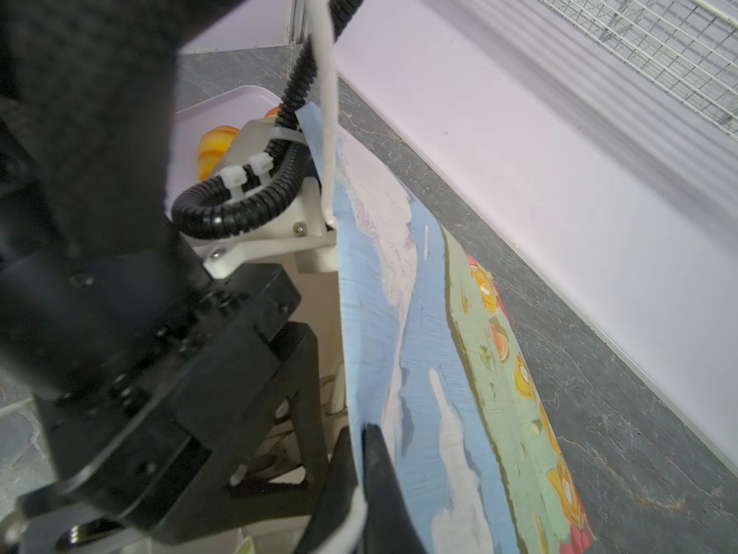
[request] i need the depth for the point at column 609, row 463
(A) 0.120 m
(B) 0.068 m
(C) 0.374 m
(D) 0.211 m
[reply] (C)
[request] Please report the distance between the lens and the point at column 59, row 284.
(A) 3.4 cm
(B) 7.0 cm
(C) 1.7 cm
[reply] (B)
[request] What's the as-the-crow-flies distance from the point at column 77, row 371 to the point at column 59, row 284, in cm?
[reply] 2.0 cm.
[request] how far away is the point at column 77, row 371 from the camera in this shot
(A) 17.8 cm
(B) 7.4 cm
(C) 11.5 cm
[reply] (B)
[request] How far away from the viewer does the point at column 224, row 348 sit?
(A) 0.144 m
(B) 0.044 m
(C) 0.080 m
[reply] (C)
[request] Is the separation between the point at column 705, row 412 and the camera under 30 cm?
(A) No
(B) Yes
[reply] (A)
